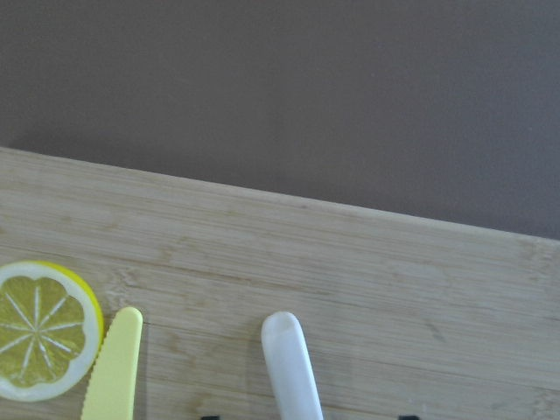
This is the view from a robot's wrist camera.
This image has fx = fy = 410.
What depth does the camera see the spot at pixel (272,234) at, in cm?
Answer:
17.1
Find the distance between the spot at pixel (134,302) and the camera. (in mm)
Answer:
169
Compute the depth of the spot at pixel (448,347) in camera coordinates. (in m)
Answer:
0.173
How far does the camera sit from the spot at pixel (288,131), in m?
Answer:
0.186
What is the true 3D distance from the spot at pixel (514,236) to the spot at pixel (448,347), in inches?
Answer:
2.2
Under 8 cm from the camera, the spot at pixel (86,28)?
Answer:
No
